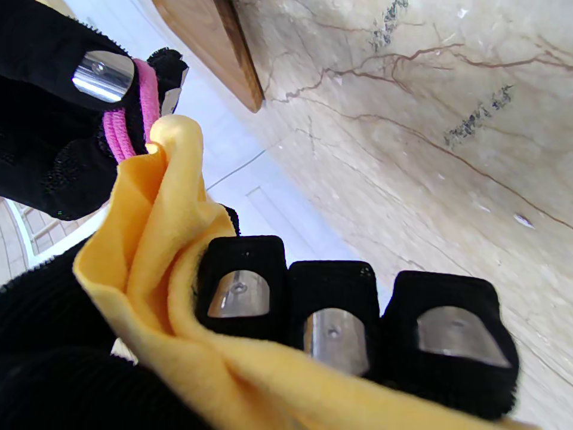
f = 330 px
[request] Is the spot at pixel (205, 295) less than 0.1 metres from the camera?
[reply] yes
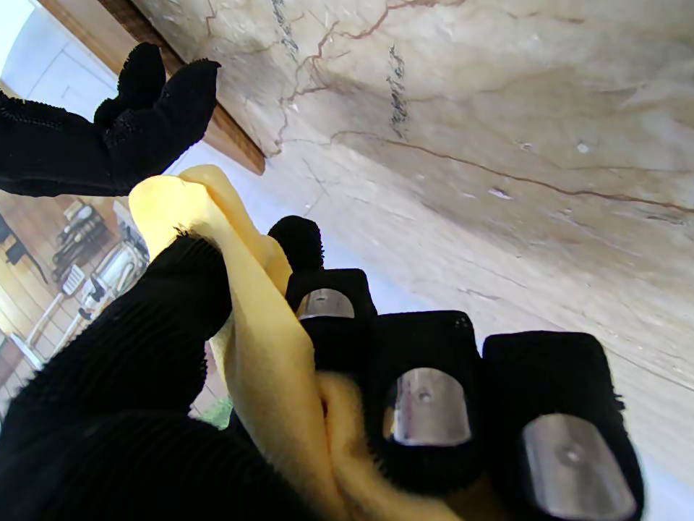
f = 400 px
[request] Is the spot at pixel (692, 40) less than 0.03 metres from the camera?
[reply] no
